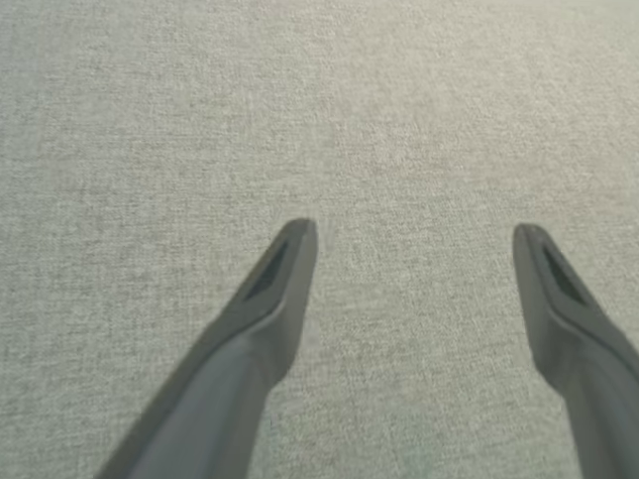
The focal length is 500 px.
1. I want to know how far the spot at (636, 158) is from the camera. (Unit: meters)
0.240 meters.
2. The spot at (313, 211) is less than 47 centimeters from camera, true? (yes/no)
Yes.
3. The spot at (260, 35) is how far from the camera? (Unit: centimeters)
26.0 centimeters.
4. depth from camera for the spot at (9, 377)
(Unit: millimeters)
151 millimeters.
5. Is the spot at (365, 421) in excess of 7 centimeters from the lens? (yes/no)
Yes.
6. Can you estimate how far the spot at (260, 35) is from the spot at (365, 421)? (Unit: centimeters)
20.0 centimeters.
